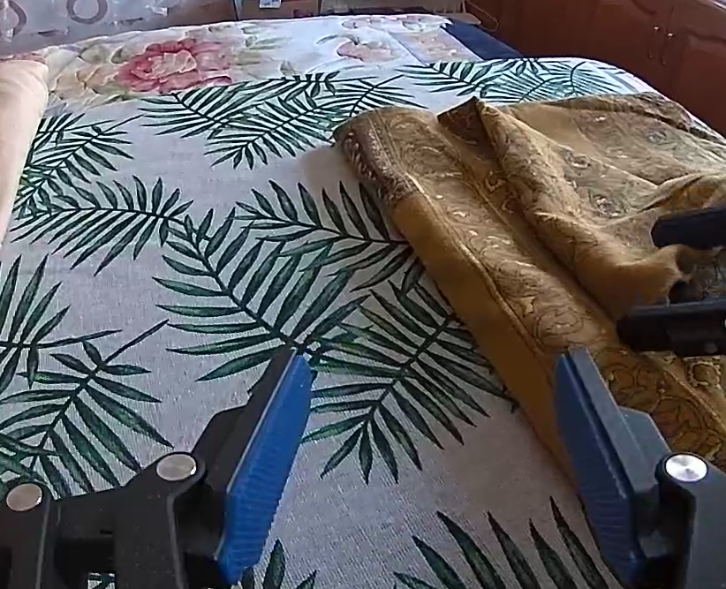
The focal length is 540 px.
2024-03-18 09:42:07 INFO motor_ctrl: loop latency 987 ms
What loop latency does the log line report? 987 ms
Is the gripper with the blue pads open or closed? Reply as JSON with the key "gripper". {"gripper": "open"}
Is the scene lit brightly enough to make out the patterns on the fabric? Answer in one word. Yes
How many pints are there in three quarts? Six pints
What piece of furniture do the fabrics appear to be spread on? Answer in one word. Bed
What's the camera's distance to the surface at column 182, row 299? Approximately 8.8 in
